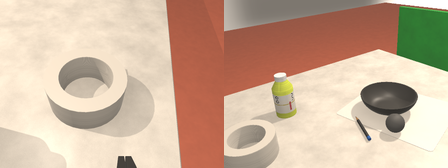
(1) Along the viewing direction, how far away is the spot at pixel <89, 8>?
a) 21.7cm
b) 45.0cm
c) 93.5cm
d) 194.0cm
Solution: b) 45.0cm
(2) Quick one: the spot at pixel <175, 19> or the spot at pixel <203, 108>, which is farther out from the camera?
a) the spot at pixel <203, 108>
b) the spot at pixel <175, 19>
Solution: b) the spot at pixel <175, 19>
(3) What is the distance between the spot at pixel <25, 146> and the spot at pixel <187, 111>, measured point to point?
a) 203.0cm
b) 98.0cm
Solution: b) 98.0cm
